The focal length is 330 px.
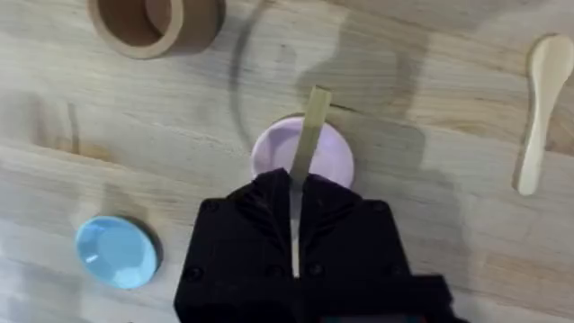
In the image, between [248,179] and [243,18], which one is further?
[248,179]

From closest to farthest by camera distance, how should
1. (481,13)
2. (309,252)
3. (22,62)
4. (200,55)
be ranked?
(309,252) < (481,13) < (200,55) < (22,62)

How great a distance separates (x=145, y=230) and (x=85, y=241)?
58mm

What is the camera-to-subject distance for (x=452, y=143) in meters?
0.241

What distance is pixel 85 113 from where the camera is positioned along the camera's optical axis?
27.5 centimetres

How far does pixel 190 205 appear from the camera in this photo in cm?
29.2

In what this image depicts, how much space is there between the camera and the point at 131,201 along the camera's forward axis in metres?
0.299

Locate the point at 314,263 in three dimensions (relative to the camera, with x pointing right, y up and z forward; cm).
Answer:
(1.0, -3.8, 12.4)

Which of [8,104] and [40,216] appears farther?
[40,216]

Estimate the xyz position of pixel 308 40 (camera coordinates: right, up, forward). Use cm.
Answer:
(1.5, 8.5, 23.1)

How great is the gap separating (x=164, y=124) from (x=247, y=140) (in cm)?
7.0

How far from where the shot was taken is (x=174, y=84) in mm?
255

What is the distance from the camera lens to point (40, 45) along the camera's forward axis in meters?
0.260

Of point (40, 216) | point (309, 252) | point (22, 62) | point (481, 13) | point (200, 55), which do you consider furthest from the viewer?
point (40, 216)

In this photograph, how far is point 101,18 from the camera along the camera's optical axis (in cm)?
18.8

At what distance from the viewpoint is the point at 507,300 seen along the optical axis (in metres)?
0.282

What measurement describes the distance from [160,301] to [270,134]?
220 millimetres

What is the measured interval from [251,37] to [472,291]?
0.913 feet

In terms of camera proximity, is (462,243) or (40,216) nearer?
(462,243)

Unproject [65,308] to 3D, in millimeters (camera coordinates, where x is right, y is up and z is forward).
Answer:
(-240, -159, 361)

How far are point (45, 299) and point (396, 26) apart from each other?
43.5 cm

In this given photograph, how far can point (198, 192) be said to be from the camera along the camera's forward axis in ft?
0.939

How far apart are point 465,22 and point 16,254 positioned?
45.5 centimetres
